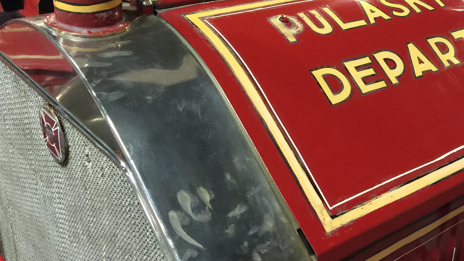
The picture puts the red fire engine hood located at (436, 70) at a depth of 124.0 centimeters.
The depth of the red and gold emblem badge located at (53, 133) is 108.4 centimeters.
